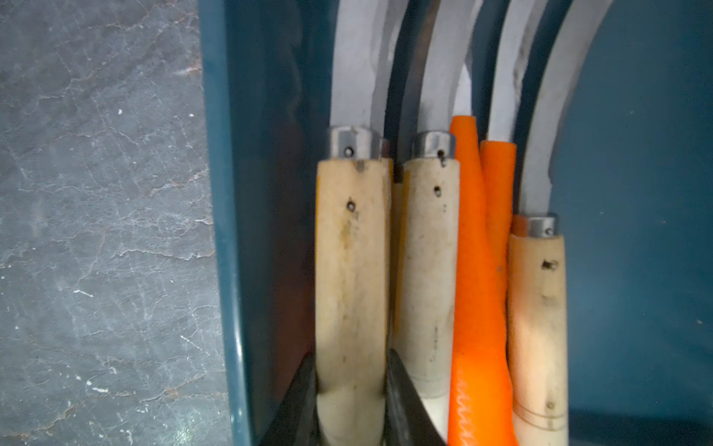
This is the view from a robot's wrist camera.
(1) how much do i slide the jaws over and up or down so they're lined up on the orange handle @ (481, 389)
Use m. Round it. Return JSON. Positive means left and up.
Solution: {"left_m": -0.05, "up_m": -0.01}
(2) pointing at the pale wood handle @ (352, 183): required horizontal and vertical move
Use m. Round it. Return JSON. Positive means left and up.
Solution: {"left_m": 0.00, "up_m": 0.07}
